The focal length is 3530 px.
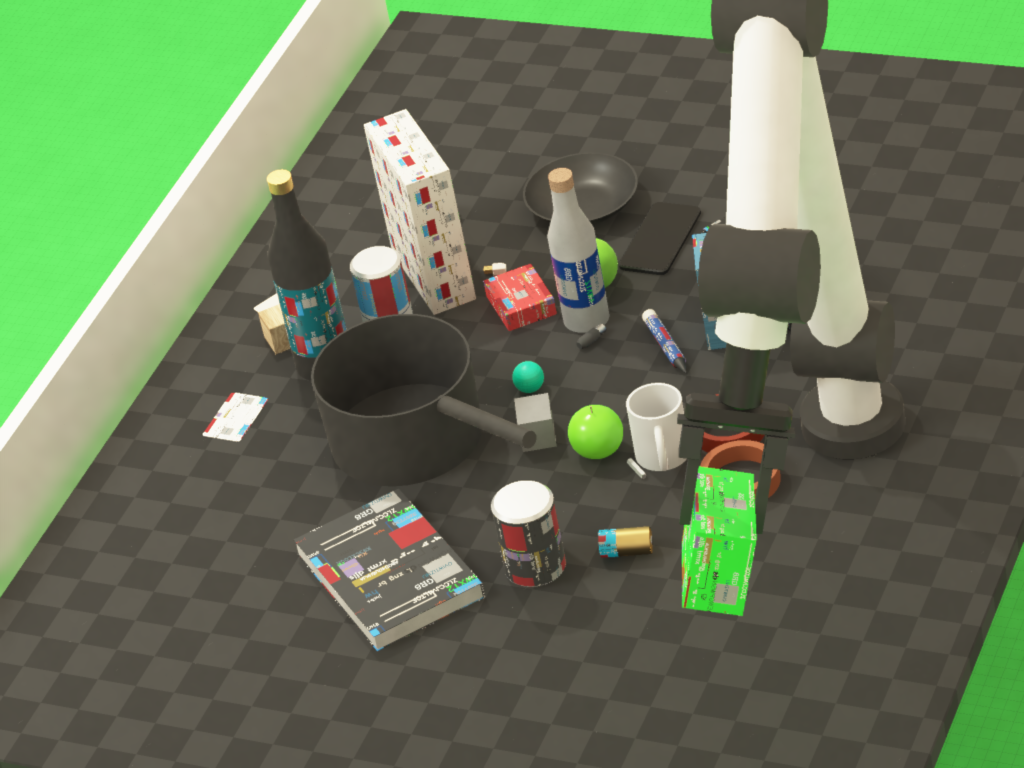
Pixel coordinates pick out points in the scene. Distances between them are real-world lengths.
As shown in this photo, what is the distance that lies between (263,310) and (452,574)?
1.933 feet

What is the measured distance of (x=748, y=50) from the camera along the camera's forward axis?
12.280ft

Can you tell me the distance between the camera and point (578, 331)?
453.8 centimetres

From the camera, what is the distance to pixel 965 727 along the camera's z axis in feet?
15.870

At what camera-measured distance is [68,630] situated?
13.952ft

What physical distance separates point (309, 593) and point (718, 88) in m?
1.082

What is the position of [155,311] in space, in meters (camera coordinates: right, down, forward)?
(-0.471, -0.096, 4.658)

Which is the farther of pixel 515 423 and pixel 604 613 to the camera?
pixel 515 423

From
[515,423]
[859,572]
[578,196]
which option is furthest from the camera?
[578,196]

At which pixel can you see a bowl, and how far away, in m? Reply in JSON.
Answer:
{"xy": [593, 185], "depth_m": 4.771}

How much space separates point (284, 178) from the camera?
14.372 ft

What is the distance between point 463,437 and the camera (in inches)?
171.74

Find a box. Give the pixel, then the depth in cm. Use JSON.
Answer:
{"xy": [719, 542], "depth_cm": 369.2}

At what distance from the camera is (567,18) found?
6332mm

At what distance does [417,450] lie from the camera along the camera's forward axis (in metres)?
4.327

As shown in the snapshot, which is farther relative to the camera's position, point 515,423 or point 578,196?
point 578,196

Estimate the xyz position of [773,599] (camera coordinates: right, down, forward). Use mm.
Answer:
(304, 251, 4101)

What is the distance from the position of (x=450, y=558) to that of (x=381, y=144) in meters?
0.632

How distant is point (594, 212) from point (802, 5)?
1.019 meters
